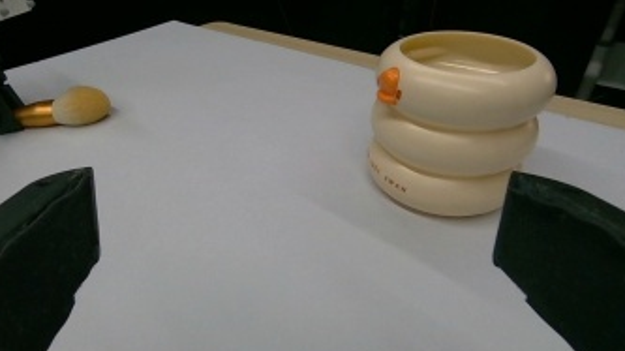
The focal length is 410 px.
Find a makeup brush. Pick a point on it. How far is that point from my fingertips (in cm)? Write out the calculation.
Where the fingertips would meet: pixel (287, 173), depth ≈ 11.2 cm
Makeup brush: pixel (79, 107), depth ≈ 40.2 cm
Ahead = object depth - fingertip depth = 40.2 - 11.2 = 29.0 cm
Right of the fingertips ≈ -18.2 cm
Down from the fingertips ≈ -4.8 cm
Total distance = sqrt(ahead^2 + right^2 + down^2) = sqrt(29.0^2 + (-18.2)^2 + (-4.8)^2) = 34.6 cm
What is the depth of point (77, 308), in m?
0.23
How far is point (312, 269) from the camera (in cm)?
23.9
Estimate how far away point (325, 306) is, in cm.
21.6
